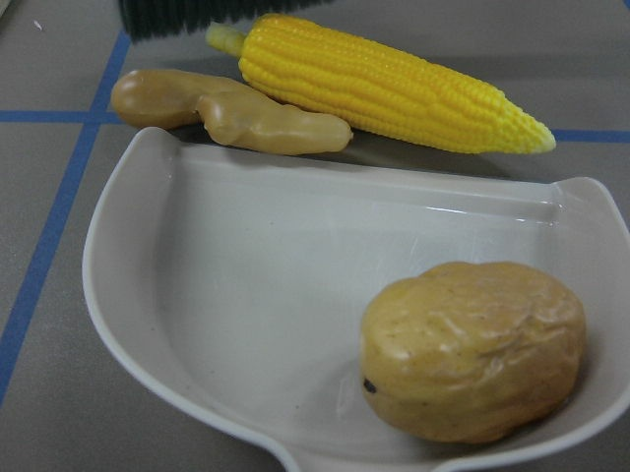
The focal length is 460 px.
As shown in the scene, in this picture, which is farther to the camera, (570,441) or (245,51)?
(245,51)

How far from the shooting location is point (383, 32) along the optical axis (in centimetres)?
33.7

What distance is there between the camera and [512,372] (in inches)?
6.04

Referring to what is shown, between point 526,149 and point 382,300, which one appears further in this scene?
point 526,149

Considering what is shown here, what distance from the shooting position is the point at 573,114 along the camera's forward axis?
0.976ft

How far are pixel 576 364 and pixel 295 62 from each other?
196mm

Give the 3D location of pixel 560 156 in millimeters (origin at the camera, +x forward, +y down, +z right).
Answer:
(276, -50, 148)

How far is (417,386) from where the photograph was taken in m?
0.151

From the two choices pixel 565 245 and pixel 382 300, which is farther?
pixel 565 245

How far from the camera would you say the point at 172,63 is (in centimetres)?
30.9

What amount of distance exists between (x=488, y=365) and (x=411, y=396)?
2.7cm

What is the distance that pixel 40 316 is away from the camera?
0.686ft

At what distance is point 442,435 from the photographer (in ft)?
0.526

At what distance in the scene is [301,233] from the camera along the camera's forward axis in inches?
9.34

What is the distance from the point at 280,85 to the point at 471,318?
6.63 inches

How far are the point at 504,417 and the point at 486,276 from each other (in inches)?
1.94

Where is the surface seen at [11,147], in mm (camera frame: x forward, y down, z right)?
(262, -52, -175)

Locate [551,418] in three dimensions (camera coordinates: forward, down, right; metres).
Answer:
(0.169, 0.067, 0.088)

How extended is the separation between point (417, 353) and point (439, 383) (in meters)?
0.012

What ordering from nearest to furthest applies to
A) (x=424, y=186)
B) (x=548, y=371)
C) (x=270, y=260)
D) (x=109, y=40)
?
(x=548, y=371) → (x=270, y=260) → (x=424, y=186) → (x=109, y=40)

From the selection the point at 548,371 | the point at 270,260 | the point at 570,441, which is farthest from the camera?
the point at 270,260

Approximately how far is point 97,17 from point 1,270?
0.211 meters

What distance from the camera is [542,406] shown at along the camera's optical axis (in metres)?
0.164
